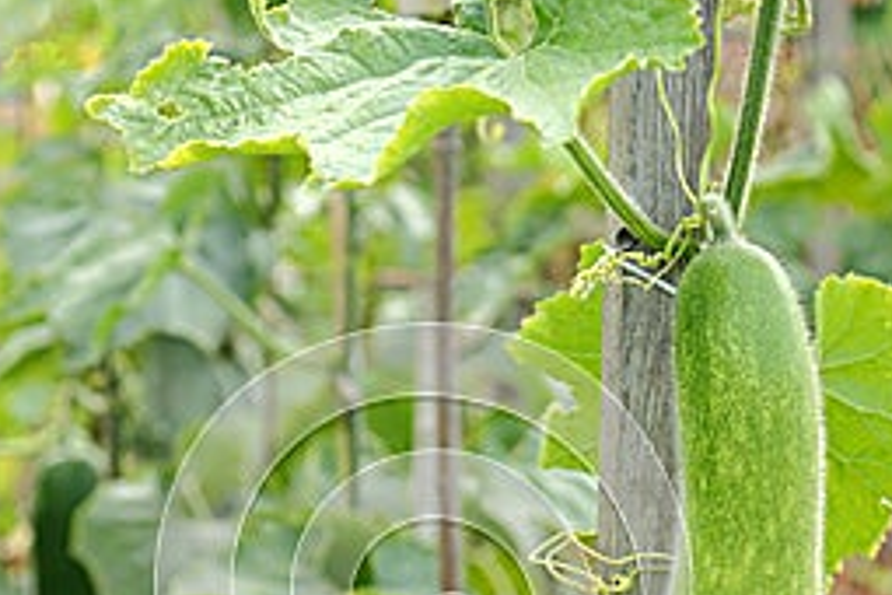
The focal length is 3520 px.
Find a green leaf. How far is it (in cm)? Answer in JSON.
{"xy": [411, 68], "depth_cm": 121.4}
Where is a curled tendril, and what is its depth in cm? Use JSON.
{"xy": [596, 568], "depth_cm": 141.6}
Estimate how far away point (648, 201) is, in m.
1.341
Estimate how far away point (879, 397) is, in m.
1.451
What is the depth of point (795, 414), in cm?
127.0
